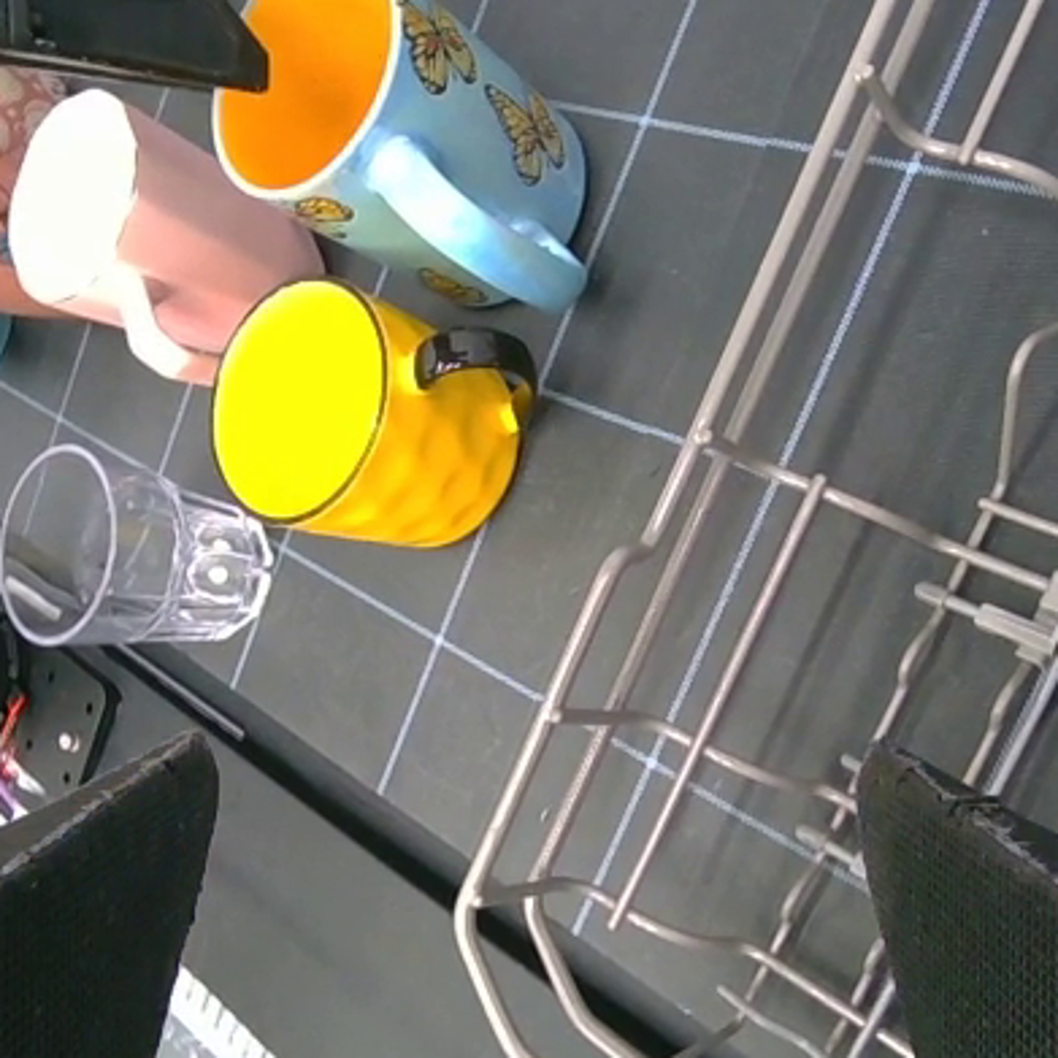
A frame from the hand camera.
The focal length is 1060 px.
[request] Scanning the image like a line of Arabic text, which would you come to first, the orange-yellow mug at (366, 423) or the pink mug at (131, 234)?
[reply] the orange-yellow mug
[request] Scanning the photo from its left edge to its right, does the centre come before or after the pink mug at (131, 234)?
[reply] after
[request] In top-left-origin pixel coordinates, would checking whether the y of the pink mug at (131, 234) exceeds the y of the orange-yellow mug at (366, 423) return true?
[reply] no
